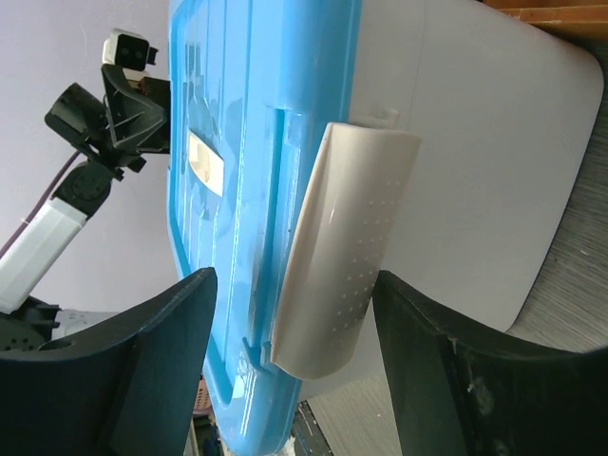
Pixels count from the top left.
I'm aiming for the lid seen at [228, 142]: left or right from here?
Left.
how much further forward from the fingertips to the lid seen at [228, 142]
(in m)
0.053 m.
